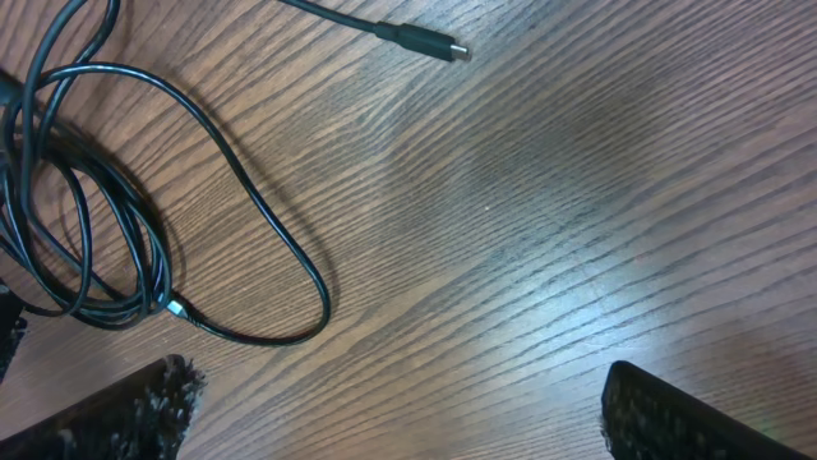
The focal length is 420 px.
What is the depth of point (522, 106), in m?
0.179
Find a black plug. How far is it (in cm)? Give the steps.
Pixel: (427, 42)
Edges: (376, 27), (470, 55)
Span in the image = √((470 - 376)² + (55 - 27)²) = 98 px
True span ≈ 4.3 cm
Depth = focal length × true span / span in the image = 420 × 4.3 / 98 = 18.4 cm
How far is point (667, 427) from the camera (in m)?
0.073
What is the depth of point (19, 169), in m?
0.255
